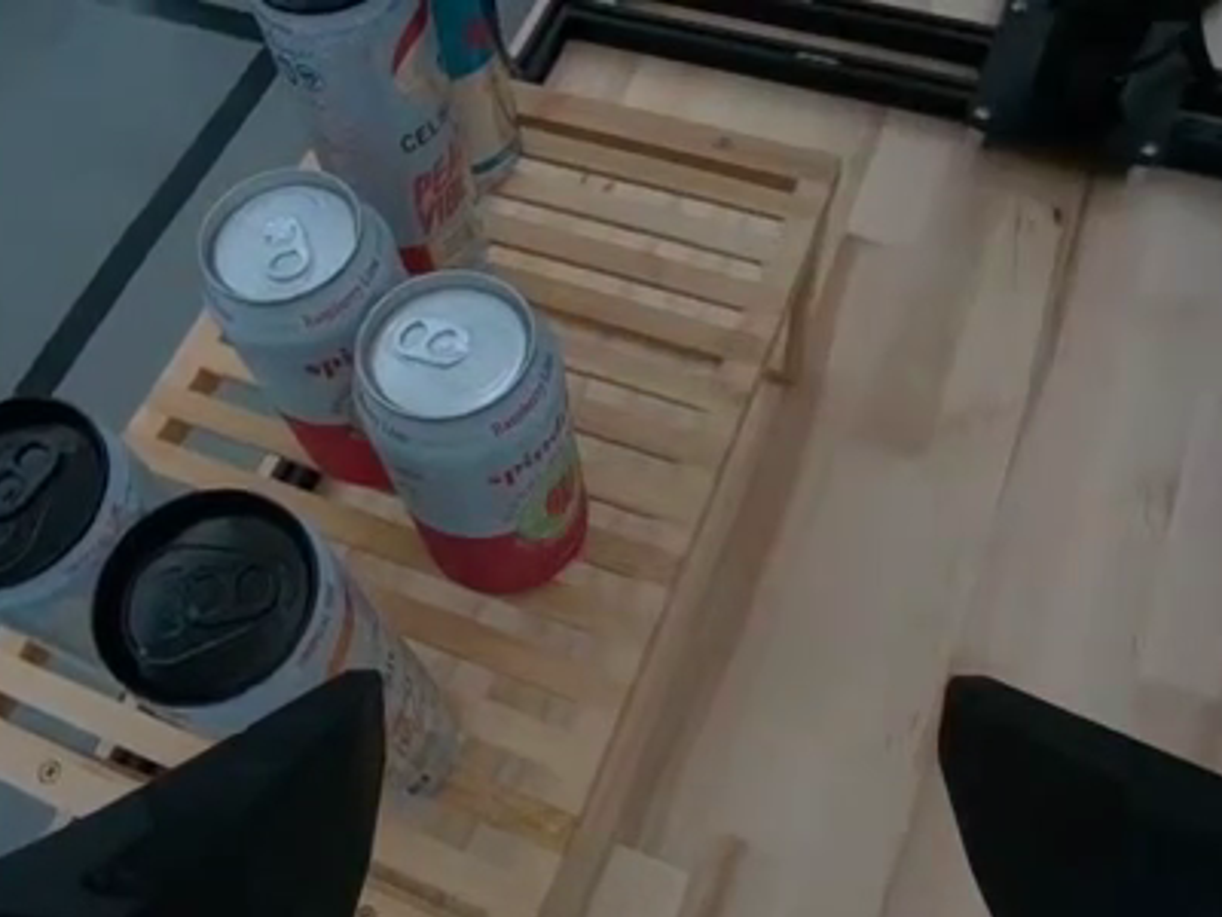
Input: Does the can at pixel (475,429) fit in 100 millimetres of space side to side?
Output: Yes.
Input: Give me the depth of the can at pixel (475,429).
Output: Approximately 0.29 metres.
